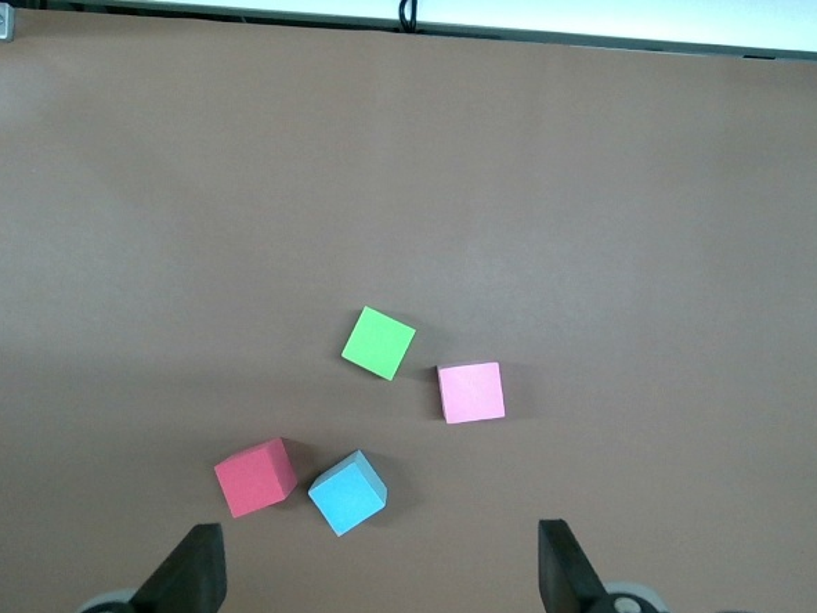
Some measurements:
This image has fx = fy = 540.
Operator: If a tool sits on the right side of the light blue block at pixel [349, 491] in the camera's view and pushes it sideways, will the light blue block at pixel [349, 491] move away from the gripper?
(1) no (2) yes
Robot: 2
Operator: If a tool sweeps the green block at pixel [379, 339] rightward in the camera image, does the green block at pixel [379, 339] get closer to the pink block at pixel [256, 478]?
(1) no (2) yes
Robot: 1
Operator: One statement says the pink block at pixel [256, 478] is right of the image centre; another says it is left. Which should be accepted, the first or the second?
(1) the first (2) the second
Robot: 2
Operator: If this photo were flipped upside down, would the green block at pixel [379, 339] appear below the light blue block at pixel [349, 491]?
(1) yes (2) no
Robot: 1
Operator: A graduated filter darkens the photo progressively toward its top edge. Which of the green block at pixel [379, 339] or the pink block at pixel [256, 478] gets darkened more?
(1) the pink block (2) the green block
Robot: 2
